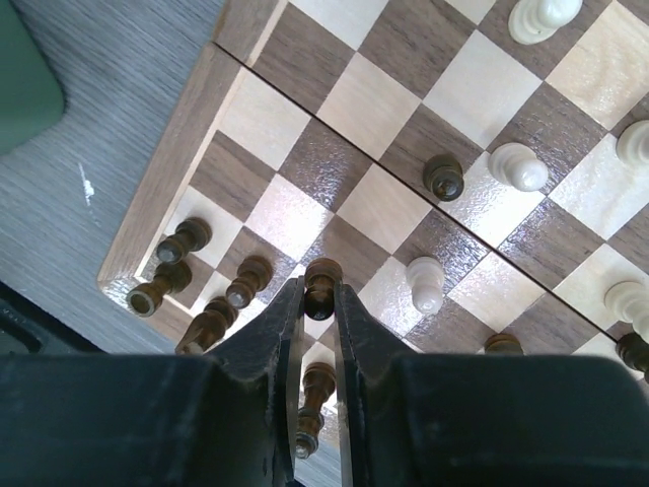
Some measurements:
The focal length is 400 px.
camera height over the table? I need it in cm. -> 18.7
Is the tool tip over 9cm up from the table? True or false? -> false
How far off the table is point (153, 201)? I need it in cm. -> 2.6
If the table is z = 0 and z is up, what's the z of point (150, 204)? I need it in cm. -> 2.6
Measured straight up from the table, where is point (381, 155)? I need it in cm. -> 2.6
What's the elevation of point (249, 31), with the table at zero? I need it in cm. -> 2.6
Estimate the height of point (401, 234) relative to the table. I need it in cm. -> 2.6
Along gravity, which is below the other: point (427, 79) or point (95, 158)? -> point (95, 158)
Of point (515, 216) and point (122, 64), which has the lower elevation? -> point (122, 64)
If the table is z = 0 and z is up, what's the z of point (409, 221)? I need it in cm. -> 2.6
